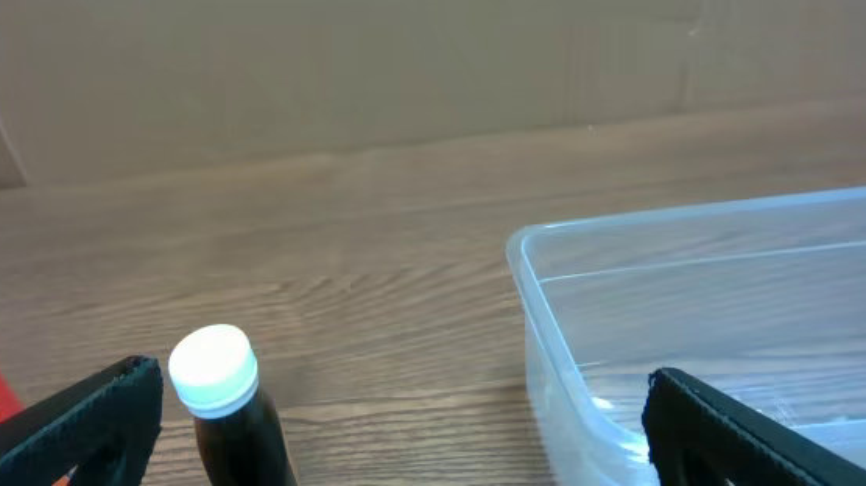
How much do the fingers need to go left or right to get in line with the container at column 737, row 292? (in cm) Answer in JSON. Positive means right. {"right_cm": 18.9}
